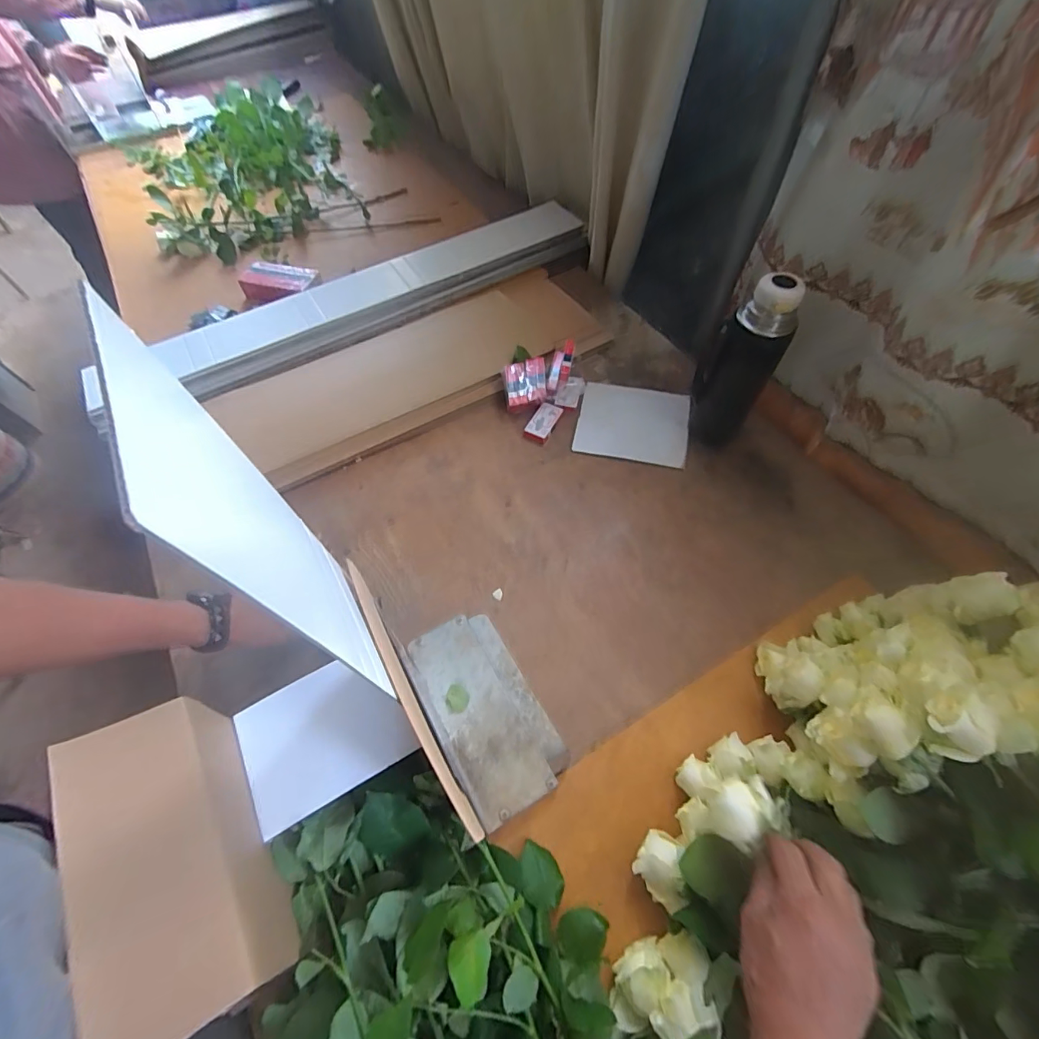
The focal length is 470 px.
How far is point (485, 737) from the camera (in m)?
0.53
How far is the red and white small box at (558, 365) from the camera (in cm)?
78.1
